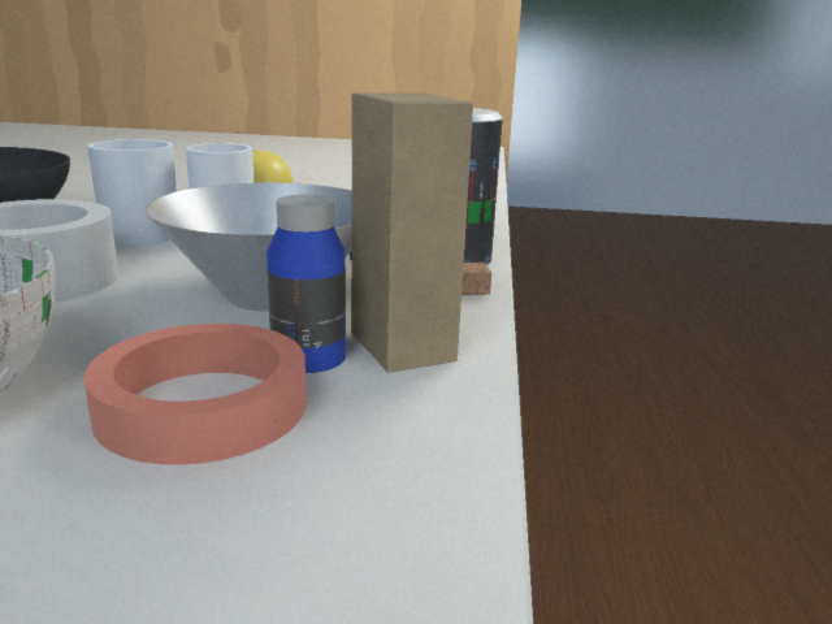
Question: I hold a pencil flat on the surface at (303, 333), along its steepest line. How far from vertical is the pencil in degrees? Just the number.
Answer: 0

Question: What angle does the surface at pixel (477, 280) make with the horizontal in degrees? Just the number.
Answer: 89

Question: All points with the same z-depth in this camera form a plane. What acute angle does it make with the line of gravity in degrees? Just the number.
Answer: 21

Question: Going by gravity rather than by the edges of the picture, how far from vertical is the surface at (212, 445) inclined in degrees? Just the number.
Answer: 0

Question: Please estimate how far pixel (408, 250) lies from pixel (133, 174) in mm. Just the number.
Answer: 320

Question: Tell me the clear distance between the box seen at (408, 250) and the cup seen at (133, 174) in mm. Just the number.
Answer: 257

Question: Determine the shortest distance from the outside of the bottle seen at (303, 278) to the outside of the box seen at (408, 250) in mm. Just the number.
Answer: 13

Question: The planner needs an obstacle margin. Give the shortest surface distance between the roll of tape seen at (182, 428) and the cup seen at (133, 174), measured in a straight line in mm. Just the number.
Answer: 252

